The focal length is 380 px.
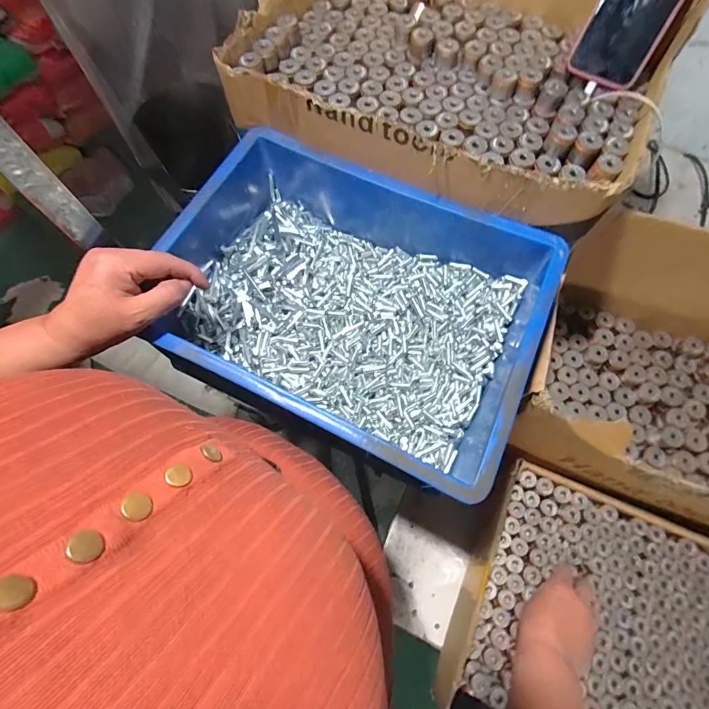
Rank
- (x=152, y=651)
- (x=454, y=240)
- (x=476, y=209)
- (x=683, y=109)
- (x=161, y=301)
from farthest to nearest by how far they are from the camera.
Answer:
(x=683, y=109) → (x=454, y=240) → (x=476, y=209) → (x=161, y=301) → (x=152, y=651)

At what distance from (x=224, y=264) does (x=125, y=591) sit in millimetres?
418

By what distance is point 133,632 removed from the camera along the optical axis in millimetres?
137

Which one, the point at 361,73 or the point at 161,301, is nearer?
the point at 161,301

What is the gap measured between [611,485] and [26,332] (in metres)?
0.700

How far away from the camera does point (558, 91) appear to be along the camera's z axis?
443 mm

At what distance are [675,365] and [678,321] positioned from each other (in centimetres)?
7.9

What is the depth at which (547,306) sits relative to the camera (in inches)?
14.84

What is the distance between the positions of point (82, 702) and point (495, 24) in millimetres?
694

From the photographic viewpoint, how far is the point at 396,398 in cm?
44.7

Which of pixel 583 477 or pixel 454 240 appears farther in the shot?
pixel 583 477

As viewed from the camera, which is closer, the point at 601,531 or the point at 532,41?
the point at 532,41

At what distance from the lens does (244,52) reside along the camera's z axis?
1.562ft

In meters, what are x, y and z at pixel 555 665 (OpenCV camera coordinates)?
(0.201, 0.312, 0.377)

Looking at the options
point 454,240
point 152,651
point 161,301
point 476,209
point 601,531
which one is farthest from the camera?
point 601,531

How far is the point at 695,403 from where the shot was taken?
25.34 inches

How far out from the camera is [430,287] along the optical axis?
493 millimetres

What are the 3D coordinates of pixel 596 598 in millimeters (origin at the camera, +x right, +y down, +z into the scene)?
(323, 325, 500)

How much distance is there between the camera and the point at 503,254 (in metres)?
0.453

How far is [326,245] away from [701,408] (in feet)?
2.255

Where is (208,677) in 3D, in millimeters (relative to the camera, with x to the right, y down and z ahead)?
(-52, 116, 138)

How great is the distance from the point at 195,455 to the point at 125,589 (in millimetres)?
70

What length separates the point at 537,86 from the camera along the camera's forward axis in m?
0.451
